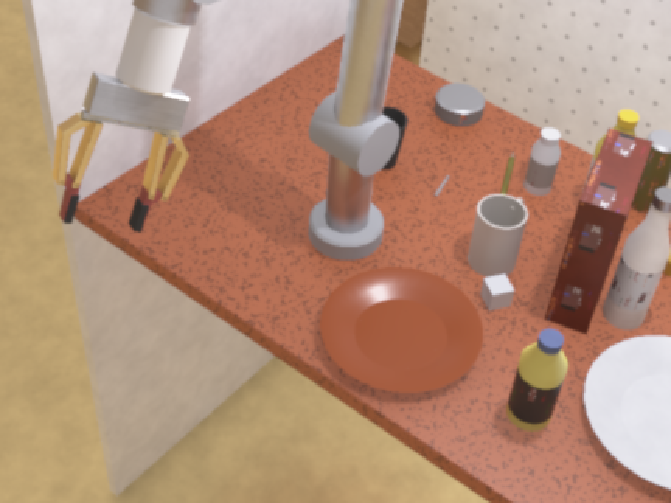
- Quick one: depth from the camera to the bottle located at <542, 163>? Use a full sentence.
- Looking through the camera, the bottle located at <542, 163> is about 157 centimetres away.
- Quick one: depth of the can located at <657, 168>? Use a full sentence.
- Looking through the camera, the can located at <657, 168> is about 153 centimetres away.
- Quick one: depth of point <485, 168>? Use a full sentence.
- Looking through the camera, point <485, 168> is about 165 centimetres away.
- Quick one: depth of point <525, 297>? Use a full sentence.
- Looking through the camera, point <525, 297> is about 146 centimetres away.
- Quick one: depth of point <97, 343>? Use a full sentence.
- Looking through the camera, point <97, 343> is about 177 centimetres away.
